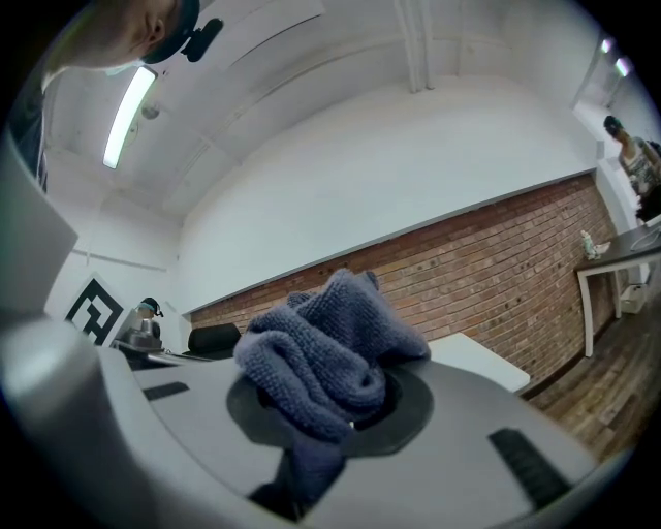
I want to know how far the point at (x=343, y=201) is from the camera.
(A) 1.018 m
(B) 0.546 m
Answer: (A)
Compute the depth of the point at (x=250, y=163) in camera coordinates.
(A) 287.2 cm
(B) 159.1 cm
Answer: (B)
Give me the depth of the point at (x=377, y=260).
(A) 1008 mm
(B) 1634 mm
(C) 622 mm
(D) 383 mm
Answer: (A)
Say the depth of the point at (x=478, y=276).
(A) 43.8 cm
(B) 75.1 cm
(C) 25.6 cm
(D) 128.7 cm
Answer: (B)
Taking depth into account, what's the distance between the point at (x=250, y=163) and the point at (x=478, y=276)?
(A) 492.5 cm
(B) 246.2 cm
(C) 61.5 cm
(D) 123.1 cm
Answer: (B)
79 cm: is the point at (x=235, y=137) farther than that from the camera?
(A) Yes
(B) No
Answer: (A)
